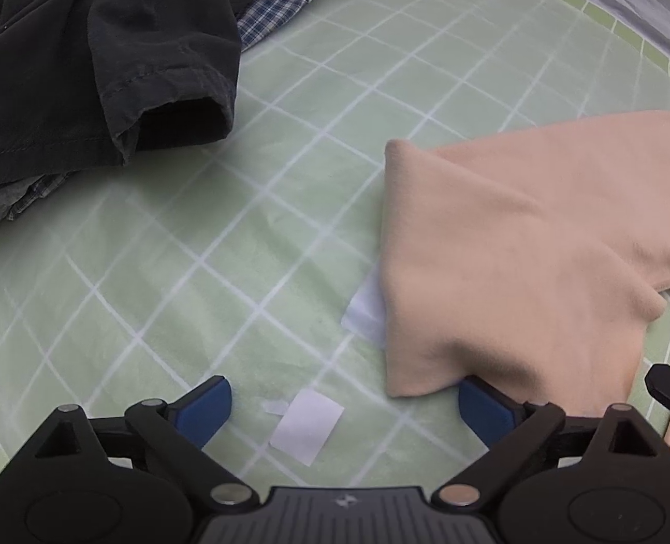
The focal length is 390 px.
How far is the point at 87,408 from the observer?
0.15 m

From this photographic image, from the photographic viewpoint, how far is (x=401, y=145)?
0.15 m

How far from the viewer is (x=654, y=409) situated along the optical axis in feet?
0.46

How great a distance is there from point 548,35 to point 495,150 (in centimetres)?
16.7

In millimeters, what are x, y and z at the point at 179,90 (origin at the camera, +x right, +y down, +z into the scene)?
(-58, -68, 125)

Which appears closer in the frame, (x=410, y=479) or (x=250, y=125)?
(x=410, y=479)

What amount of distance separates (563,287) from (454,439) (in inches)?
3.31

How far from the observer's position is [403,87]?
0.21m

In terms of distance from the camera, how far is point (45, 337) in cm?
15.9

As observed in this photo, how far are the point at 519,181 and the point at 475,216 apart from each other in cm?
6.0

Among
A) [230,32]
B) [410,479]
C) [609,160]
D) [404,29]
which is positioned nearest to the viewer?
[410,479]

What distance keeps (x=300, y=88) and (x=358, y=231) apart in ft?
0.34

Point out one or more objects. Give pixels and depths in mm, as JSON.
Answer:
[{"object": "small white paper rectangle", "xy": [308, 425], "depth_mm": 146}, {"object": "blue-and-white checked shirt", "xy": [289, 0], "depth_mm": 228}]

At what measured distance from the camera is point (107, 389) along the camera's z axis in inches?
5.93

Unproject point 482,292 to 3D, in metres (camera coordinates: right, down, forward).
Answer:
(0.059, 0.008, 0.145)

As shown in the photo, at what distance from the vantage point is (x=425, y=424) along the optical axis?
14.5cm

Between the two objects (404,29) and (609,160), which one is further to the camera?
(404,29)

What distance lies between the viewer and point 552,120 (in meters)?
0.20
